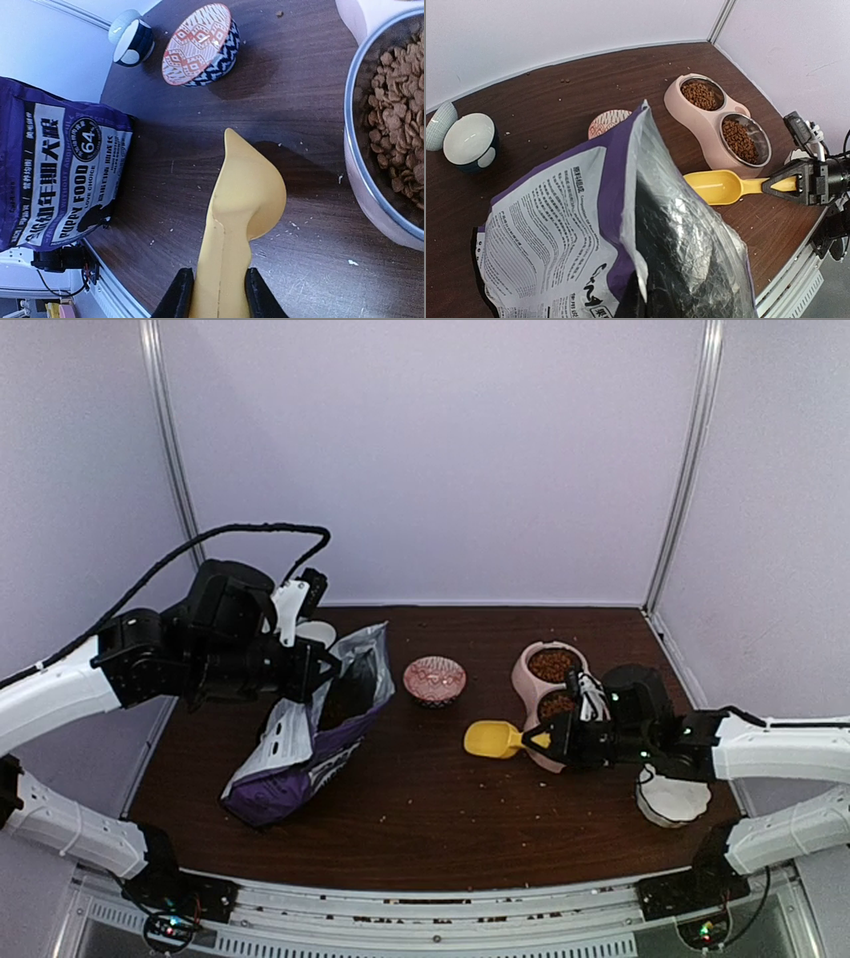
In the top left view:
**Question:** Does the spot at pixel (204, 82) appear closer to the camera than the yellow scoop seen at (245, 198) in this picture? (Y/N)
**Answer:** N.

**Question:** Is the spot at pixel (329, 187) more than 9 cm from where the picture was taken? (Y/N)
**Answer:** Y.

